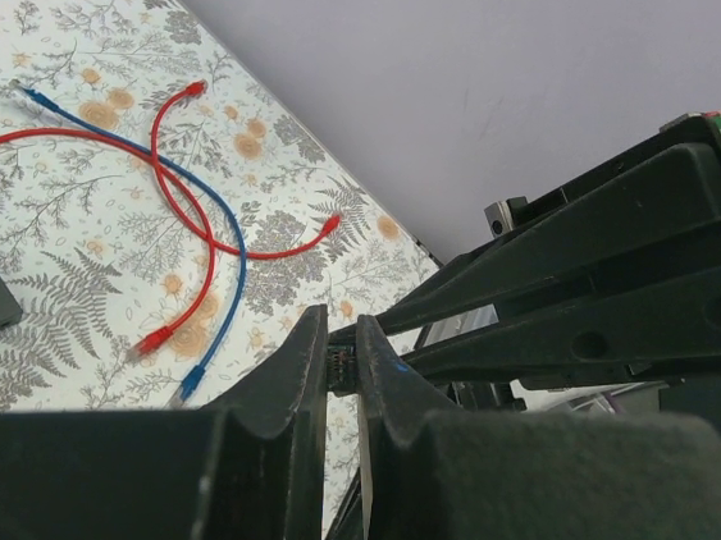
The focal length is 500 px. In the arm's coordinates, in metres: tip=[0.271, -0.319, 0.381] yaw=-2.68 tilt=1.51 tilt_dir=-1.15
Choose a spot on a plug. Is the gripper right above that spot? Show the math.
Plug: pixel (342, 367)
Going straight down, the gripper lands at: (76, 502)
Gap right in the picture ≈ 0.012 m
Gap up in the picture ≈ -0.005 m, ignoring height (the point only appears above the landing spot because of the viewpoint)
Picture right, in the arm's axes = (cos(yaw), sin(yaw)) = (cos(-2.68), sin(-2.68)) = (-0.895, -0.445)
Picture up, in the arm's axes = (-sin(yaw), cos(yaw)) = (0.445, -0.895)
Move = gap right × picture right + gap up × picture up = 0.012 × (-0.895, -0.445) + (-0.005) × (0.445, -0.895) = (-0.013, -0.001) m
Target = tip + move = (0.271, -0.319) + (-0.013, -0.001) = (0.258, -0.320) m
Distance to move = √((-0.013)² + (-0.001)²) = 0.013 m
Lined up (within 0.02 m)? 0.013 < 0.02, so yes
